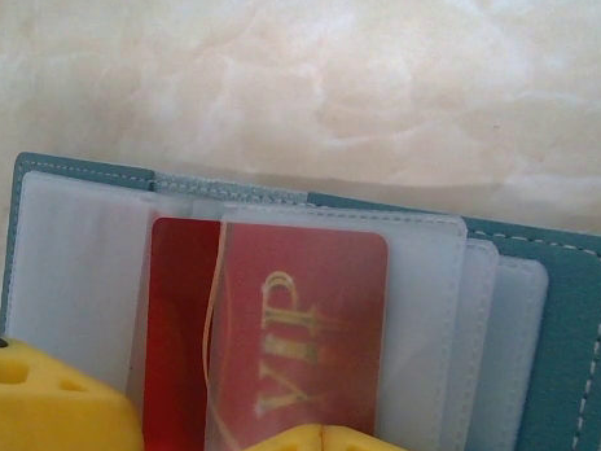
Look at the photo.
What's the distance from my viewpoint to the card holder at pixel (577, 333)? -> The card holder at pixel (577, 333) sits about 77 millimetres away.
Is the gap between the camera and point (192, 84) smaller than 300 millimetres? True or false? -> true
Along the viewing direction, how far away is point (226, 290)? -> I'd say 103 millimetres.
